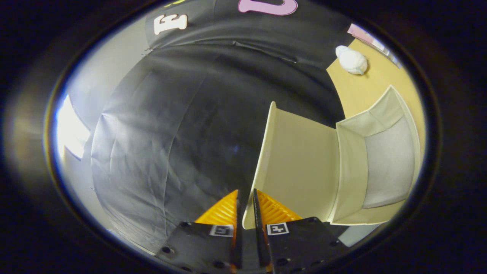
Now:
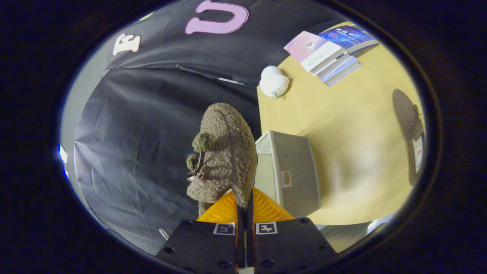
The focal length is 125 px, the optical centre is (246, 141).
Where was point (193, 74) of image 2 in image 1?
[254, 49]
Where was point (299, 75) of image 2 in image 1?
[369, 57]
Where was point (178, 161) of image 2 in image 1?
[236, 138]
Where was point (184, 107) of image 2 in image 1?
[249, 77]
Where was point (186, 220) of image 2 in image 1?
on the gripper
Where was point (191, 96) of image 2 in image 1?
[255, 68]
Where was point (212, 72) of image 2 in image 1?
[274, 50]
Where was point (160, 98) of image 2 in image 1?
[217, 67]
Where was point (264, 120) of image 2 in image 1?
[344, 100]
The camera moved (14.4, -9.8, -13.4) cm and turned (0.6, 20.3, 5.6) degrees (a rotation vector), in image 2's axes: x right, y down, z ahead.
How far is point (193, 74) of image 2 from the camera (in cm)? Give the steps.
In image 1: (254, 49)
Lens distortion: too large to triangulate
Depth ≈ 64.7 cm
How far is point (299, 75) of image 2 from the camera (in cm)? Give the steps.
In image 1: (369, 57)
Lens distortion: too large to triangulate
Depth ≈ 42.1 cm
